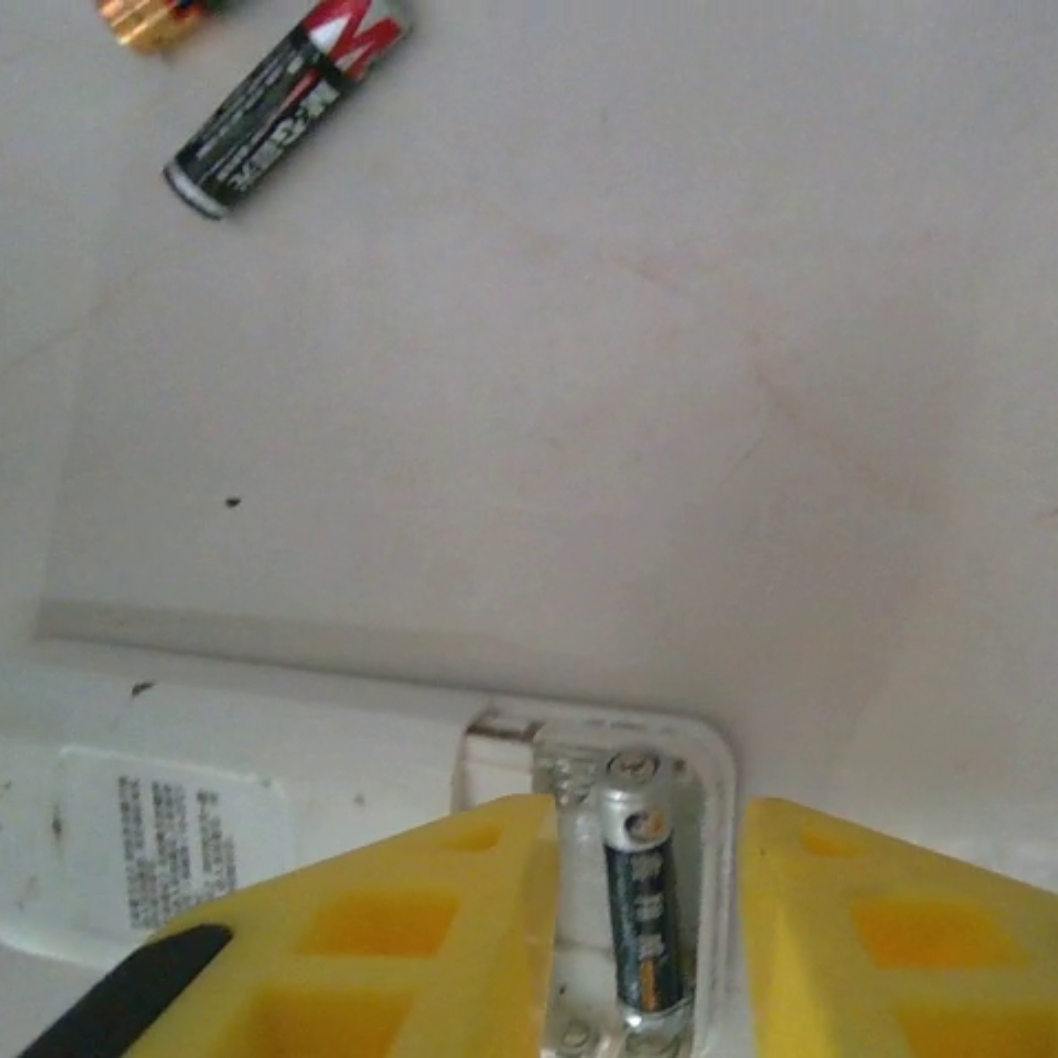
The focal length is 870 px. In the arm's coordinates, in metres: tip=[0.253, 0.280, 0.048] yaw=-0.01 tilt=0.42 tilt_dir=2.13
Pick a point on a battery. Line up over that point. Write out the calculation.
Battery: at (644, 911)
Spot straight below the gripper: (691, 761)
Error right in the image ≈ -0.005 m
Error up in the image ≈ -0.020 m
Image right, in the arm's axes = (cos(yaw), sin(yaw)) = (cos(-0.01), sin(-0.01)) = (1.000, -0.010)
Image up, in the arm's axes = (-sin(yaw), cos(yaw)) = (0.010, 1.000)
Move = error right * image right + error up * image up = -0.005 * (1.000, -0.010) + (-0.020) * (0.010, 1.000) = (-0.005, -0.020) m
Target = tip + move = (0.253, 0.280) + (-0.005, -0.020) = (0.248, 0.260) m
Distance to move = sqrt((-0.005)^2 + (-0.020)^2) = 0.021 m
Lined up to begin with (within 0.02 m)? 0.021 >= 0.02, so no
